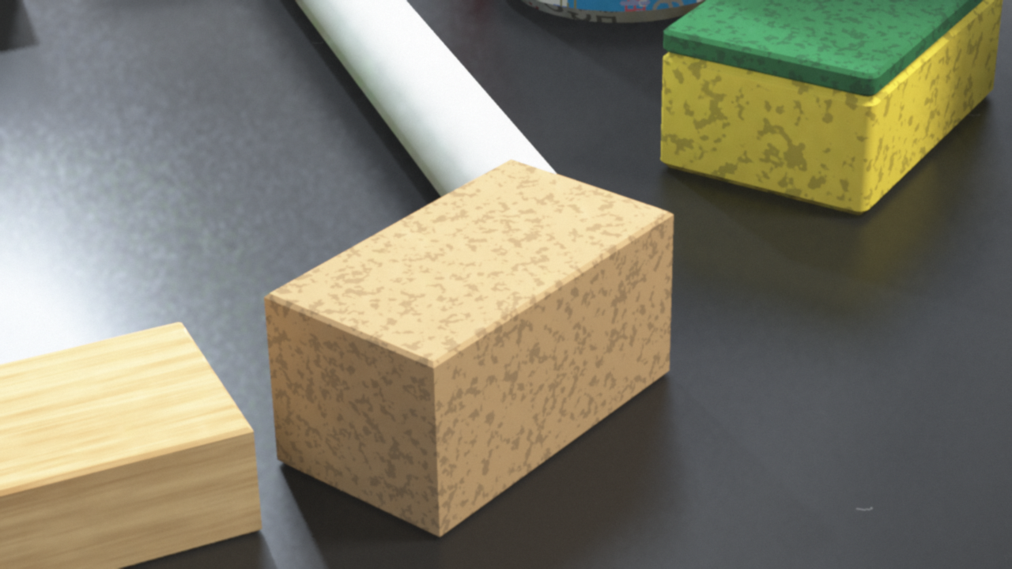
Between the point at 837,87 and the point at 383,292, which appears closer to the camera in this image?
the point at 383,292

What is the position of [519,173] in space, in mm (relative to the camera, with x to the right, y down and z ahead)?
(3, -24, 447)

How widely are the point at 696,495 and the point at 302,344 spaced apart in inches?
3.23

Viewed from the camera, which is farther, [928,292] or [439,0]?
[439,0]

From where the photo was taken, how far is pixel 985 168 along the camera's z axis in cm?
53.4

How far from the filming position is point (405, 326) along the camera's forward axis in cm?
39.2

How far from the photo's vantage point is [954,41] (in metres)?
0.534

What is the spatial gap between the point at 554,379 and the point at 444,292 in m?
0.030

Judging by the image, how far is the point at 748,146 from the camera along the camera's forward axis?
20.44 inches

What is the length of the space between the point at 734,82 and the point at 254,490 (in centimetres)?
17.9

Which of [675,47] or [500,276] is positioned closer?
[500,276]

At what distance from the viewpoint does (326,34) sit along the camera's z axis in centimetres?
58.7

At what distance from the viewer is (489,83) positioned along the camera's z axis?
585 mm

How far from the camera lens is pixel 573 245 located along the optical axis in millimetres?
419

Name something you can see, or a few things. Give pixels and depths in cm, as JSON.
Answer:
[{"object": "box", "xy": [470, 341], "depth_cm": 38.7}]

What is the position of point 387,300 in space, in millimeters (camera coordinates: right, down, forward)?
(-23, 3, 400)

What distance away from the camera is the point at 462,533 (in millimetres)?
401

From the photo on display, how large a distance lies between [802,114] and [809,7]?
1.47 inches
